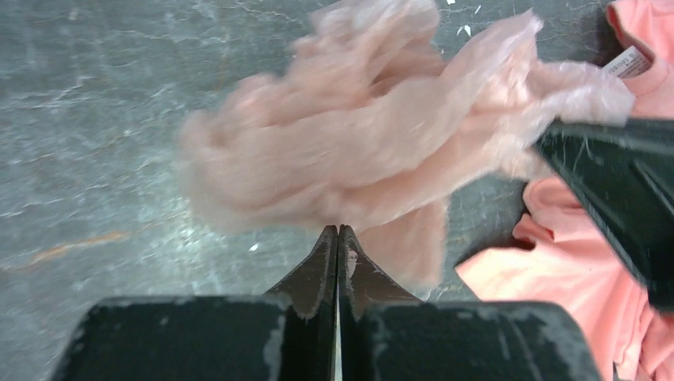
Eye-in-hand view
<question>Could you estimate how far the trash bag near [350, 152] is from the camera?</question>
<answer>0.146 m</answer>
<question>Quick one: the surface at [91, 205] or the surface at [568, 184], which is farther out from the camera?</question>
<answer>the surface at [91, 205]</answer>
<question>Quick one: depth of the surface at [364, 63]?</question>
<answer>0.152 m</answer>
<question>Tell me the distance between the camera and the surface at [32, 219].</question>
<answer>0.203 m</answer>
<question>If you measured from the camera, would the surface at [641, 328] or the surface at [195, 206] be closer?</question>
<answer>the surface at [195, 206]</answer>
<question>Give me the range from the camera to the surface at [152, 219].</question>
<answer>0.218 m</answer>
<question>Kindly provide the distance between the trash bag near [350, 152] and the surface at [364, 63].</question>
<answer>0.041 m</answer>
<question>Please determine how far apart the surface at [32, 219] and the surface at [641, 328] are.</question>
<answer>0.464 m</answer>
